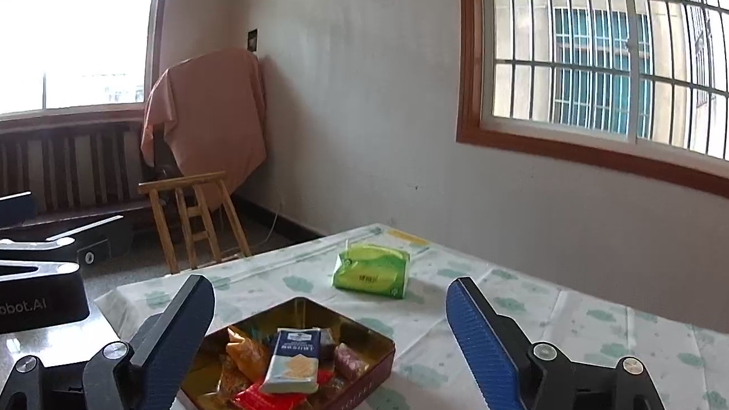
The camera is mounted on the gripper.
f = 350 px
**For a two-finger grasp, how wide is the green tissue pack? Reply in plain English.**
Probably around 0.092m.

